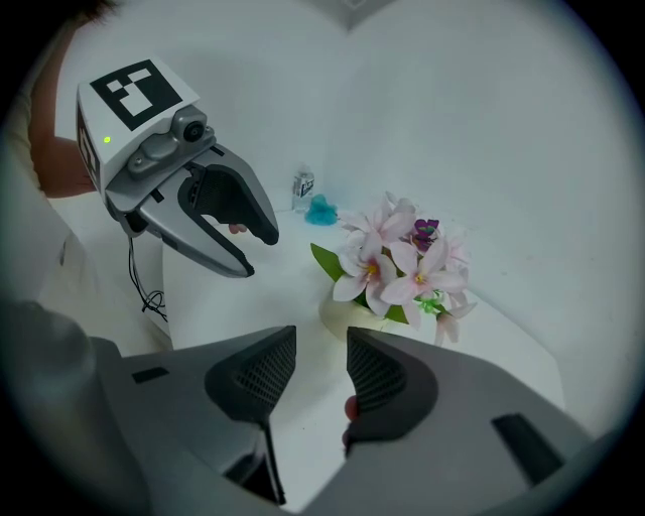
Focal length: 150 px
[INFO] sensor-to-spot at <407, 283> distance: 108 millimetres
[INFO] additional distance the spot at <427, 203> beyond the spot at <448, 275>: 266 millimetres
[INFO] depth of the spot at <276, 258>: 334 millimetres
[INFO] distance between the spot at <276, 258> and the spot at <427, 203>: 431 millimetres
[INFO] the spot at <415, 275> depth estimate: 113 millimetres
